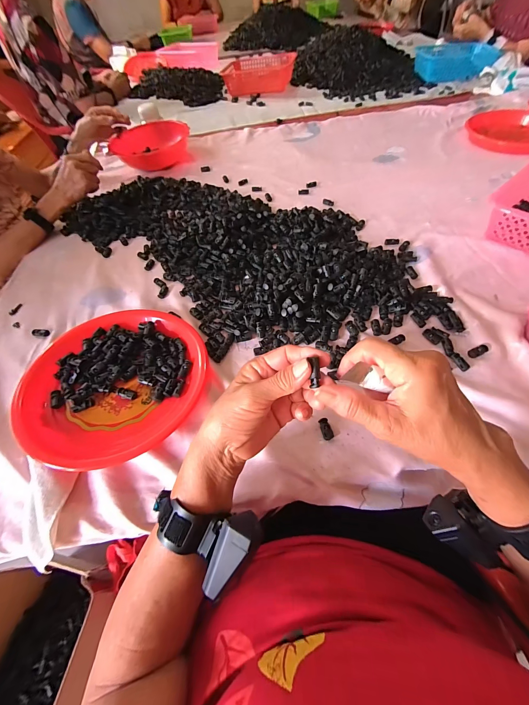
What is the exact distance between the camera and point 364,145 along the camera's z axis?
0.80 m

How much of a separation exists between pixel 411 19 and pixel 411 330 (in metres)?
2.28

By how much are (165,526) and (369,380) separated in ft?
0.72

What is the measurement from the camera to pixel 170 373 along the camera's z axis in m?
0.42

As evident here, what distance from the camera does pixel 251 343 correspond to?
0.46 metres

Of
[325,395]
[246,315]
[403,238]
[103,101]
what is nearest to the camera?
[325,395]

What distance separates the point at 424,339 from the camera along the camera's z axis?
426mm

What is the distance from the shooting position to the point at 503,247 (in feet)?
1.71

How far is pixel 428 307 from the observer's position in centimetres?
45.2

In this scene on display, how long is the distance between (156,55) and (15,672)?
216.2 cm

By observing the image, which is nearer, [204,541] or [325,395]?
[325,395]

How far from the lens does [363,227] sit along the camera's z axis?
1.947 ft

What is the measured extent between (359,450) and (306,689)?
21.8 cm

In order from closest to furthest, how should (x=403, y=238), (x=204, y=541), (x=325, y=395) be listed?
(x=325, y=395) < (x=204, y=541) < (x=403, y=238)

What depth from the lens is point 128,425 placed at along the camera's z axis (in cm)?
38.6

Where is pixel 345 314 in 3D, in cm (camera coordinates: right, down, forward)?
(13.7, -6.5, 46.5)

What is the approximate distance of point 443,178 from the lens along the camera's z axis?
67.5 cm

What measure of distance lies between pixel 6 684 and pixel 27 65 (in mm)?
1695

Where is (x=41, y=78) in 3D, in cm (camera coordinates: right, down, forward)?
(-77.7, -95.3, 96.2)

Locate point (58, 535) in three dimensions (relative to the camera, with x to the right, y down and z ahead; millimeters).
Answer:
(-232, 205, 313)

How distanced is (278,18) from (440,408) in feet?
7.27

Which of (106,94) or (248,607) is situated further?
(106,94)

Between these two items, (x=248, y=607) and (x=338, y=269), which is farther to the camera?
(x=338, y=269)
